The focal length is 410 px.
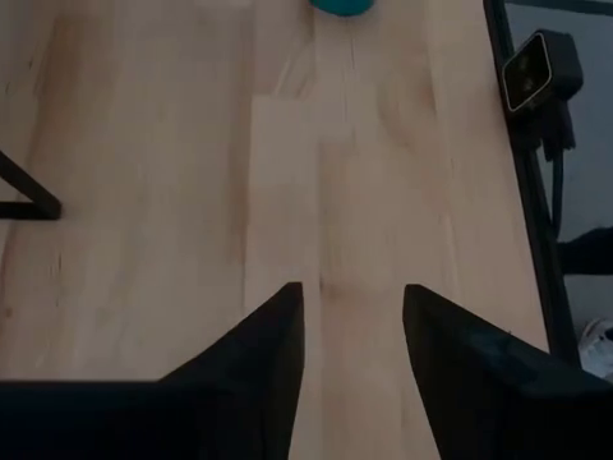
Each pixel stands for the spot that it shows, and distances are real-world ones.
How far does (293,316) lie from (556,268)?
0.264m

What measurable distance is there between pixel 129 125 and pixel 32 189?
0.258ft

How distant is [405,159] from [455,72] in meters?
0.095

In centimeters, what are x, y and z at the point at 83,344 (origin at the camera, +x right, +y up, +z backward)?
(-12.4, -6.4, -23.3)

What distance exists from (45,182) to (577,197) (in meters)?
1.458

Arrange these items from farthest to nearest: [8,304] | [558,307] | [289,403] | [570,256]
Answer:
[570,256] > [558,307] > [8,304] > [289,403]

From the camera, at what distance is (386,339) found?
0.253 meters

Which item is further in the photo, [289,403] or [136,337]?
[136,337]

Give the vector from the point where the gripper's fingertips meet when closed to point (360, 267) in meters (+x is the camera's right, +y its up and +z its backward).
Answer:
(0.021, -0.004, -0.157)

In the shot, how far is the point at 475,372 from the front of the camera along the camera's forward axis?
6.7 cm

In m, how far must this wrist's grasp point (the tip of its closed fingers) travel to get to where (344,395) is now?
0.151

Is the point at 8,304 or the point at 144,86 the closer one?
the point at 8,304

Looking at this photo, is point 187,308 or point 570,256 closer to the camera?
point 187,308

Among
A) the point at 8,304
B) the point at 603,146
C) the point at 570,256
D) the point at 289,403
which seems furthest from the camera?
the point at 603,146

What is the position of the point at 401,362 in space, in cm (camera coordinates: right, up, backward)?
(5.8, -8.1, -24.9)

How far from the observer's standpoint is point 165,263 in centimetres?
25.2

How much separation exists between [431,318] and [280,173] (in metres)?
0.208

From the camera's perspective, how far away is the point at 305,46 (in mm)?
317

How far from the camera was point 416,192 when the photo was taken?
11.34 inches

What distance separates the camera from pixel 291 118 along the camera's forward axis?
0.295m

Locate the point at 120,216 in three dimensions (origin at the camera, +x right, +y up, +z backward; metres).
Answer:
(-0.114, 0.008, -0.258)

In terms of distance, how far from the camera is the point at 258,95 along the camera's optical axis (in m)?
0.298

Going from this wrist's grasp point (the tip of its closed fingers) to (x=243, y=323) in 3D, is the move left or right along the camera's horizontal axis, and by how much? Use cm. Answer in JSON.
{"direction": "left", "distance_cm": 2.6}

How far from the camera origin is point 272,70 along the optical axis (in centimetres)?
30.7

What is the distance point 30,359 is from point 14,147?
132 millimetres

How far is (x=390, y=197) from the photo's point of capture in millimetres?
284

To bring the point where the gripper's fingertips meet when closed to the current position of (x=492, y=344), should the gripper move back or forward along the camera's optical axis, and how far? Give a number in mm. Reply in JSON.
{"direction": "back", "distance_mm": 39}
